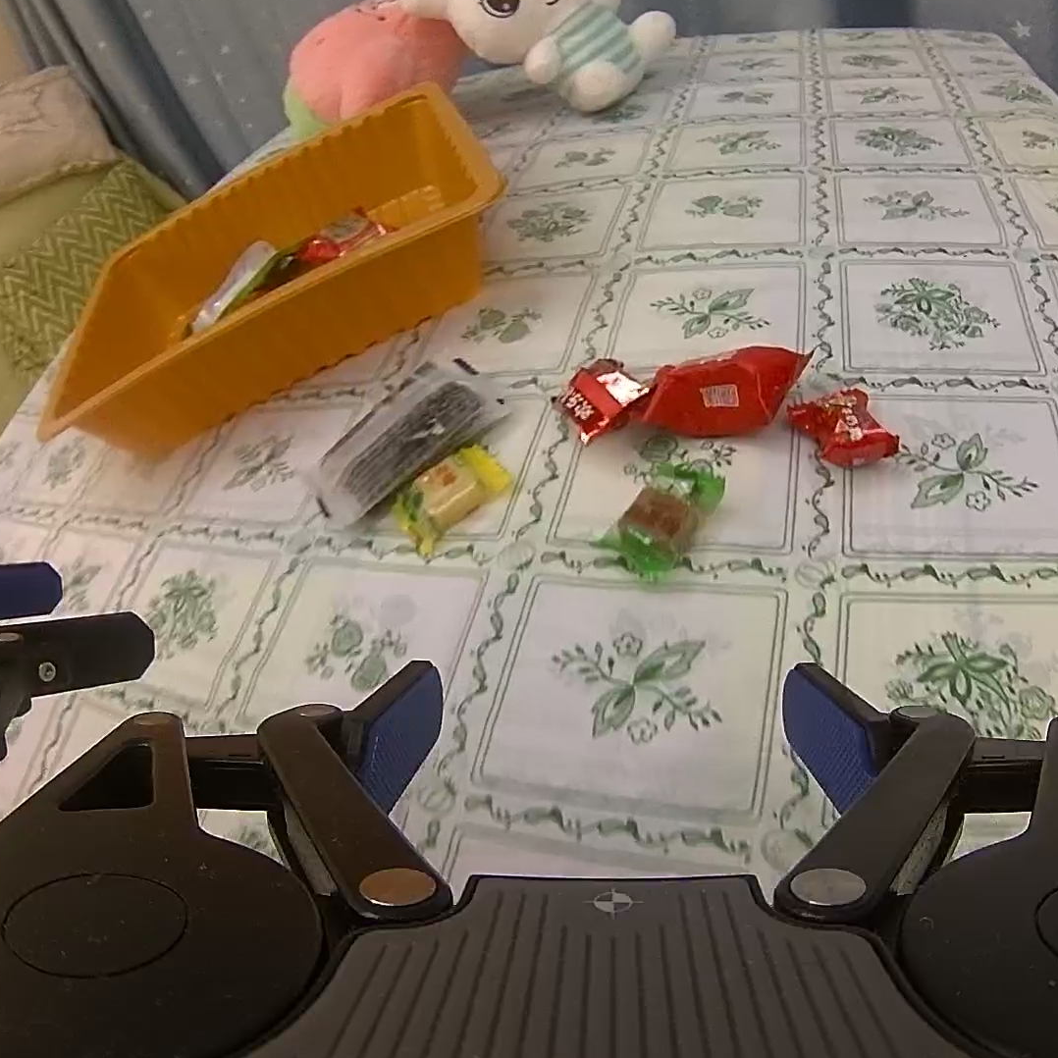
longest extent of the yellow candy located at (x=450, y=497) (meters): 0.045
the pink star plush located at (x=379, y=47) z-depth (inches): 17.5
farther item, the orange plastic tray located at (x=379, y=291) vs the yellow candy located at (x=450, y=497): orange plastic tray
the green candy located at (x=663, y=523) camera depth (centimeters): 23.3
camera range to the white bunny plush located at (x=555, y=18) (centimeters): 45.4
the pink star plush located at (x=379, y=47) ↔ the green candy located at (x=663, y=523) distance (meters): 0.439
